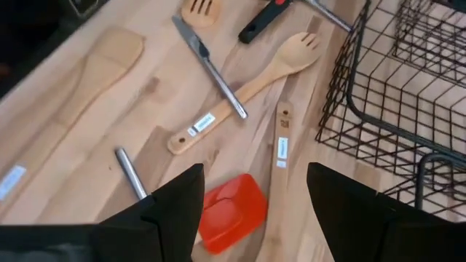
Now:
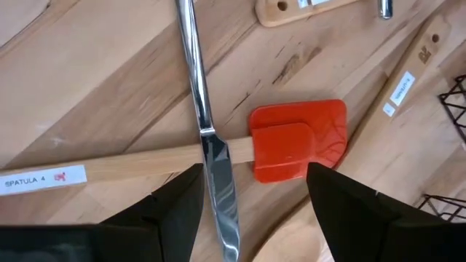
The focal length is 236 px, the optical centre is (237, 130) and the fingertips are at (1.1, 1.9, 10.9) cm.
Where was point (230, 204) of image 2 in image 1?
out of view
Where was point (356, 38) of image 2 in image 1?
[239, 134]
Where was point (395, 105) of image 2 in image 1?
[284, 159]
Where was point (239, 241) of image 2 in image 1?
out of view
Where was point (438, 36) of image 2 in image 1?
[287, 110]
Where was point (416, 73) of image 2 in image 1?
[285, 135]
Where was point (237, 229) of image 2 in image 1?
out of view
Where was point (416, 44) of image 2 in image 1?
[276, 120]
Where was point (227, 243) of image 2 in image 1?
out of view
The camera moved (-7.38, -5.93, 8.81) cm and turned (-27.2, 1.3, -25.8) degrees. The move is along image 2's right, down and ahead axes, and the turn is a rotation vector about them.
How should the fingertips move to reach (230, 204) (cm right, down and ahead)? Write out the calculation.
Match in image 1: out of view, so can't triangulate
Depth by eye ≈ 17.6 cm
Right of the camera = (x - centre x) · depth / focal length = (230 - 237) · 17.6 / 236 = -0.5 cm
Down from the camera = (y - centre y) · depth / focal length = (204 - 130) · 17.6 / 236 = 5.5 cm
From the fingertips = (right, down, depth) - fingertips = (-0.5, 5.5, 17.6) - (1.1, 1.9, 10.9) = (-1.6, 3.6, 6.7) cm
Between the fingers? no
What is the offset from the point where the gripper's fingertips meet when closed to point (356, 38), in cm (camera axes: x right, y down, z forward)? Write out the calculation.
Match in image 1: (239, 134)
Lens distortion: small
With the camera's turn undone = (239, 134) rotated by (27.2, -1.3, 25.8) degrees = (259, 17)
Parallax in x = 259 - 356 = -97 px
Pixels from centre = 259 - 237 = 22 px
Depth = (focal length · move right - pixels from centre · move ahead) / parallax = (236 · (-7.38) - 22 · 8.81) / (-97) = (-1741.68 - 193.82) / (-97) = -1935.5 / (-97) = 20.0 cm
Right of the camera = (x - centre x) · depth / focal length = (356 - 237) · 20.0 / 236 = 10.1 cm
Down from the camera = (y - centre y) · depth / focal length = (38 - 130) · 20.0 / 236 = -7.8 cm
From the fingertips = (right, down, depth) - fingertips = (10.1, -7.8, 20.0) - (1.1, 1.9, 10.9) = (9.0, -9.7, 9.1) cm
Between the fingers? no
